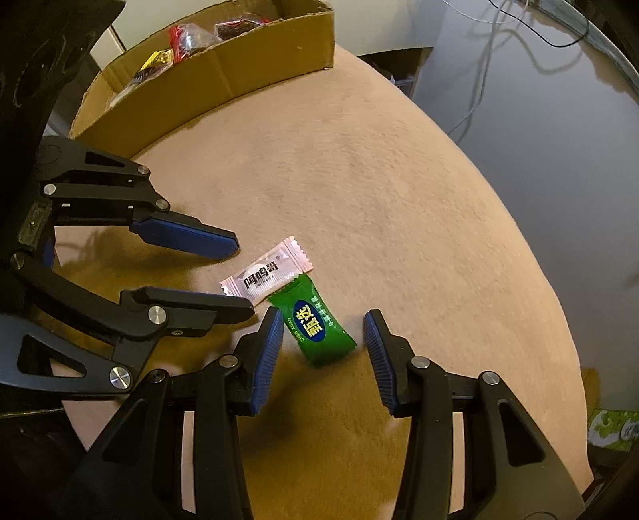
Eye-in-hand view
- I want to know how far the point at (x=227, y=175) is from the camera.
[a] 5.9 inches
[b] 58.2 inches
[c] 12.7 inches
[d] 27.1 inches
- [a]
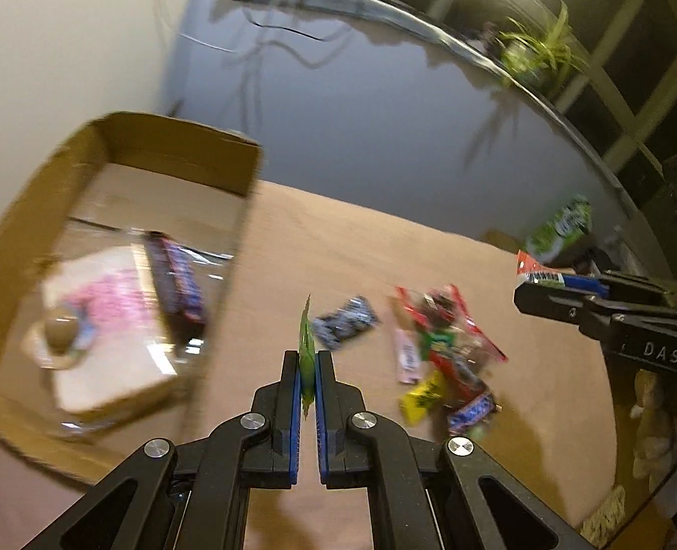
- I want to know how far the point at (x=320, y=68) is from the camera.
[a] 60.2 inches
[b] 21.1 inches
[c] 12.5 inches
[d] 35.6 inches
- [b]
